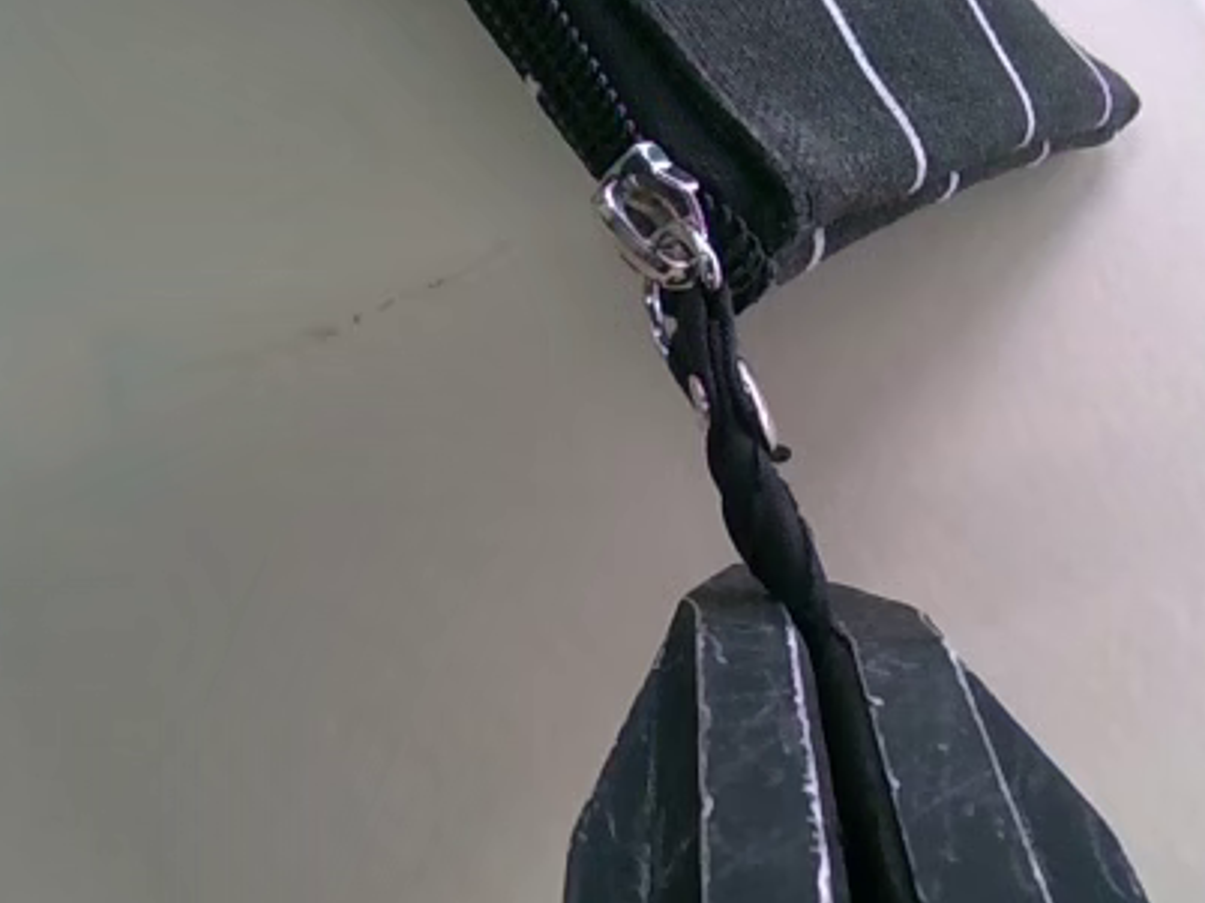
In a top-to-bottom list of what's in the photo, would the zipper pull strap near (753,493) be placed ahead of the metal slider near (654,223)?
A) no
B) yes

A) no

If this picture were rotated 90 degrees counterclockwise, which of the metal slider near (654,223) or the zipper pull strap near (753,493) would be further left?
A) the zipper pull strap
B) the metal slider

B) the metal slider

